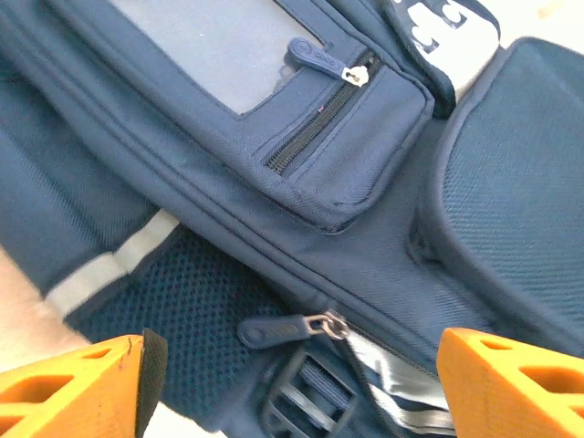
Input: Can you tell me which is farther away, pixel (121, 129) or pixel (506, 15)?
Output: pixel (506, 15)
Input: Measure how far pixel (41, 387) and pixel (121, 129) are from each other.
Output: 87 mm
Input: need distance pixel (449, 371) to pixel (84, 425)
Output: 82 mm
Input: Estimate depth: pixel (31, 26).
Output: 133 mm
Input: Depth reading at pixel (41, 387)?
Output: 73 mm
